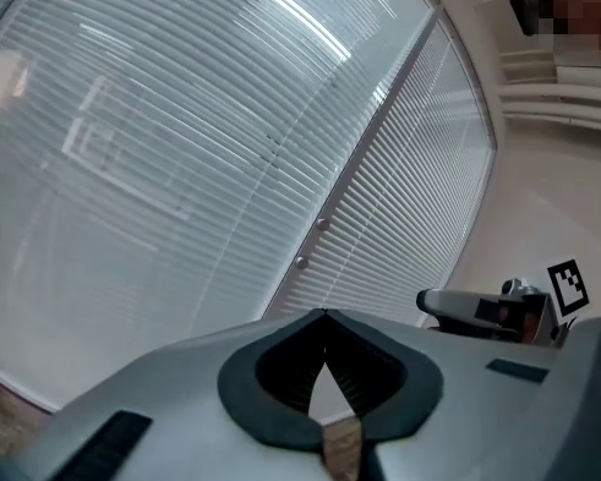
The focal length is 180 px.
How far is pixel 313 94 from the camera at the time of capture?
0.353m

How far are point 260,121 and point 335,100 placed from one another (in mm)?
203

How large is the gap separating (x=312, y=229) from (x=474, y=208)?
4.010ft

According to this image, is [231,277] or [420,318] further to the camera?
[420,318]

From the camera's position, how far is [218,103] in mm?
295

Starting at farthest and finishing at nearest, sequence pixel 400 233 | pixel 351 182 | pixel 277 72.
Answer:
pixel 400 233
pixel 351 182
pixel 277 72

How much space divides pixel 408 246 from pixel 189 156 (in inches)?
30.90

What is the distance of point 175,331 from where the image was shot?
0.417m

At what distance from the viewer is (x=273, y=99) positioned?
1.082ft

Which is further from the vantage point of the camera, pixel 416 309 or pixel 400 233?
pixel 416 309

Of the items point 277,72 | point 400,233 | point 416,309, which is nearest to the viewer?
point 277,72

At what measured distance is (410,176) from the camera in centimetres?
56.7

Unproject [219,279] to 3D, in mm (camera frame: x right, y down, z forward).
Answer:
(-189, 93, 423)

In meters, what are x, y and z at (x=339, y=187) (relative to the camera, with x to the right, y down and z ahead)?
(0.096, -0.131, 0.438)

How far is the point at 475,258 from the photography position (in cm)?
102.5

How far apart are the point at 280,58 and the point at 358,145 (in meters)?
0.280

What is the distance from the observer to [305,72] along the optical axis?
0.325 m

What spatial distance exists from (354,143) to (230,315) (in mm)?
553

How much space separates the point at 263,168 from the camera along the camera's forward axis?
382mm

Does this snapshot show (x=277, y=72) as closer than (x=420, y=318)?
Yes

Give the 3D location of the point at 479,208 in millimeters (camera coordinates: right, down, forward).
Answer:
(1218, -189, 915)

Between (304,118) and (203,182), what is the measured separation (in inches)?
10.30

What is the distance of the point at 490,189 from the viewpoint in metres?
0.904
